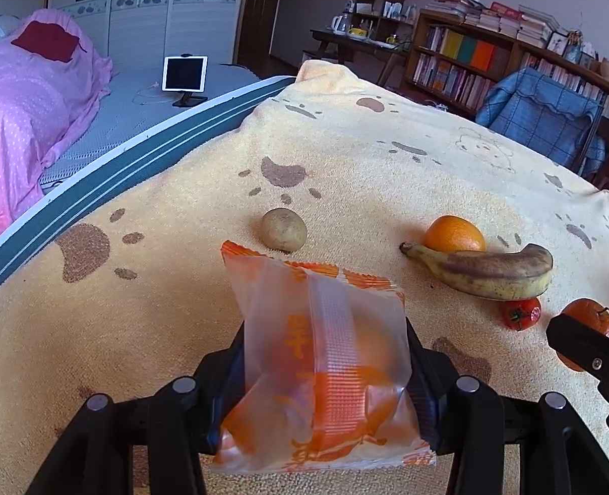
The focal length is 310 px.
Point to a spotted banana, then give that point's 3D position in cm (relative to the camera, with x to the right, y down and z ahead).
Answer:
[485, 269], at (9.7, 1.2, 14.6)

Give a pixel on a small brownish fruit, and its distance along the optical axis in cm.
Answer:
[284, 229], 17.9 cm

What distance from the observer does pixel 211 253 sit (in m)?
0.18

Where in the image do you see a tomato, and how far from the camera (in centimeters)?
(522, 313), 15.7 centimeters

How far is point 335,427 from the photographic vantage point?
0.224ft

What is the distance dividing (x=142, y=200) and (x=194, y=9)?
359.6cm

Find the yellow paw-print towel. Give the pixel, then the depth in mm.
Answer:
(354, 154), 284 mm

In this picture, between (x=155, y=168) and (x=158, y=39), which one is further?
(x=158, y=39)

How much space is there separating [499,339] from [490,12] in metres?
1.88

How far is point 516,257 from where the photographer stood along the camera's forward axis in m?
0.15

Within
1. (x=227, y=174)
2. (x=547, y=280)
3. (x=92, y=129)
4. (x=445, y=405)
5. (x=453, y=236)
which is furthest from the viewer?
(x=92, y=129)

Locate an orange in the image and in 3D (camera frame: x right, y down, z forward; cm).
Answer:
[456, 234], at (9.8, -0.9, 18.4)

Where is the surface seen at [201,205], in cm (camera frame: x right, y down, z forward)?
(-7.3, -2.9, 20.8)

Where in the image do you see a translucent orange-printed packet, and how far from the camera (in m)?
(321, 366), 0.076 m

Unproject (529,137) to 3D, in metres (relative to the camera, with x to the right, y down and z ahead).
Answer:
(0.985, -0.490, 1.042)

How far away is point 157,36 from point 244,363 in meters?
3.73

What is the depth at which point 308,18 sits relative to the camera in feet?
11.00

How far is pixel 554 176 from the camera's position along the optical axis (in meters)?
0.38

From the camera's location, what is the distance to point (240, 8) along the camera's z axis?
267.7 centimetres

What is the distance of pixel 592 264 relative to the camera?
0.763 feet

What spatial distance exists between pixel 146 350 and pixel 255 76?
210.1 centimetres

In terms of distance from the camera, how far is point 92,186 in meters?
0.22

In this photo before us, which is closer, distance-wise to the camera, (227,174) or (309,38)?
(227,174)
